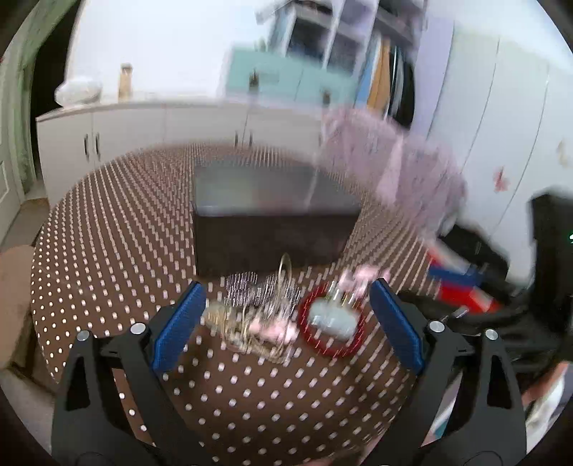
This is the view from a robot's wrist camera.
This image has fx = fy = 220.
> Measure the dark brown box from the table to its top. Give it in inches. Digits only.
3
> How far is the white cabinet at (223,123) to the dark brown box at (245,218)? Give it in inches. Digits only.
35
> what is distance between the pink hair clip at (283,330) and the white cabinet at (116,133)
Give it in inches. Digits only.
41
